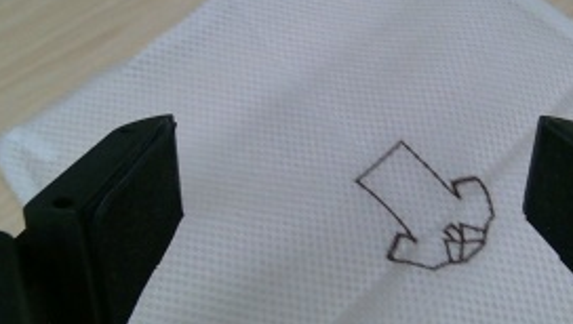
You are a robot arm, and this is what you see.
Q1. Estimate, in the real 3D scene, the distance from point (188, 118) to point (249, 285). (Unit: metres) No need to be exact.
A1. Somewhere around 0.10 m.

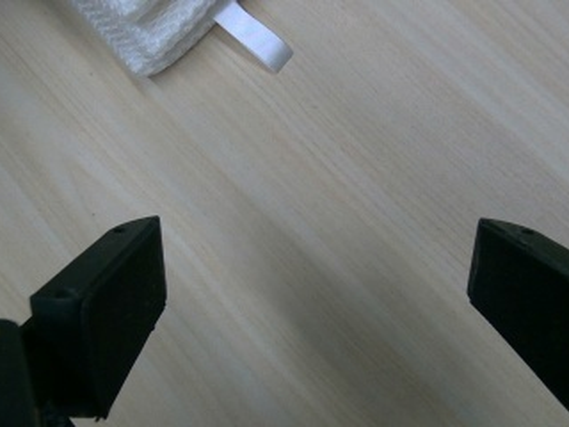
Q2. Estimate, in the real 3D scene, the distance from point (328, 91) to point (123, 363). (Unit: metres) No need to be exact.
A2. Somewhere around 0.11 m.

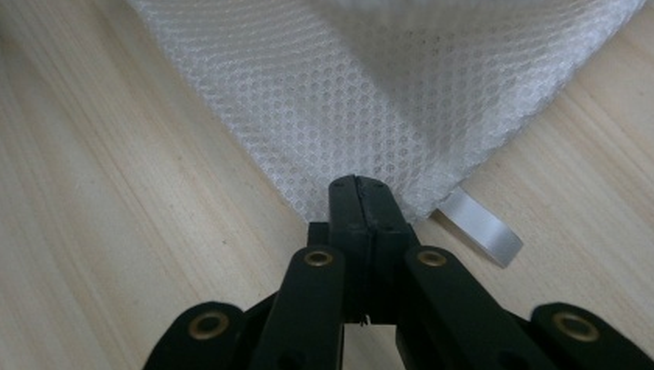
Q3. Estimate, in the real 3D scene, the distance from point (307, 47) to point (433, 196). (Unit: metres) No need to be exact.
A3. Somewhere around 0.06 m.

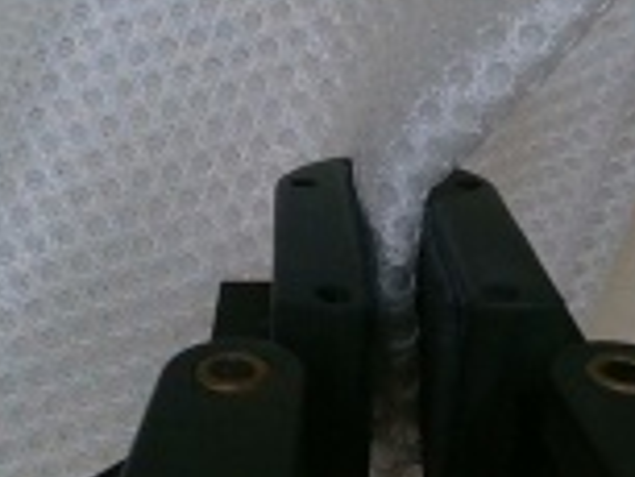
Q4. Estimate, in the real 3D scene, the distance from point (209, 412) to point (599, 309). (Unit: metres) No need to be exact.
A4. Somewhere around 0.10 m.

